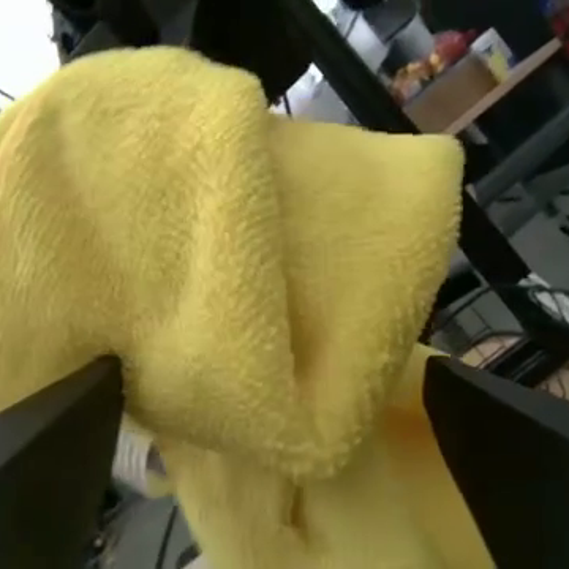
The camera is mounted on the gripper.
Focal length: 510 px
In the eye-in-hand camera, the up/down gap between the gripper's aim and the cloth at column 203, row 252 is 29 millimeters up.
Relative to the jaws, the side-to-side position of the cloth at column 203, row 252 is 17 millimeters left.
